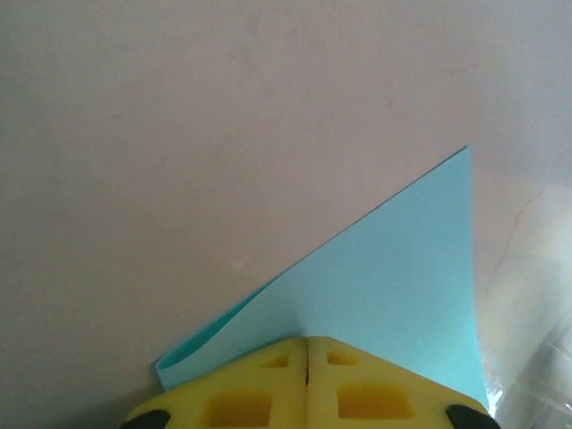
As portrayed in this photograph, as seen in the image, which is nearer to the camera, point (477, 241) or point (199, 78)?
point (199, 78)

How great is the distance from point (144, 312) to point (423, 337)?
0.295 ft

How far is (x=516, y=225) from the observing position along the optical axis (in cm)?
15.8

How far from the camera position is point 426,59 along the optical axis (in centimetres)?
9.8

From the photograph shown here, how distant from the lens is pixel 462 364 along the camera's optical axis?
0.509ft

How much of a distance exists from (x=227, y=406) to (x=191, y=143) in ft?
0.140

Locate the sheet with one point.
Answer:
(390, 286)

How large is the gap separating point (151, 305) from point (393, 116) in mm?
62

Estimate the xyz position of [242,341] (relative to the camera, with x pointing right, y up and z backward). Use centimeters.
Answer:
(-0.8, -2.3, -8.2)

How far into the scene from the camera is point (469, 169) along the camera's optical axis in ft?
0.407

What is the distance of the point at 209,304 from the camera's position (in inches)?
2.96

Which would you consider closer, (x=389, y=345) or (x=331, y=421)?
(x=331, y=421)

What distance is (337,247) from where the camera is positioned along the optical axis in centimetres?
9.4

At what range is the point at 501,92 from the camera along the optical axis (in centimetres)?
12.5

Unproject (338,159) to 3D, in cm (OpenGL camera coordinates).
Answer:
(1.0, 1.1, -8.7)

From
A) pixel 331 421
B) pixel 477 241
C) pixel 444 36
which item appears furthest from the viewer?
pixel 477 241

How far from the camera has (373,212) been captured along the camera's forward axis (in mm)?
99

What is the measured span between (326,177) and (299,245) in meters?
0.014
